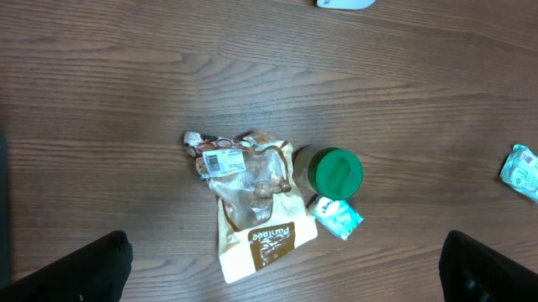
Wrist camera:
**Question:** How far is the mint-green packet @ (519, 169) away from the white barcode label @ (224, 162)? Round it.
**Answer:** About 54cm

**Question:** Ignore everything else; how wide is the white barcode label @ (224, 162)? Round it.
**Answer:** About 5cm

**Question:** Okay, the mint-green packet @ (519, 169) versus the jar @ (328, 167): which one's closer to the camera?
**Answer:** The jar

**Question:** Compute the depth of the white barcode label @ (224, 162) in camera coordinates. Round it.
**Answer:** About 35cm

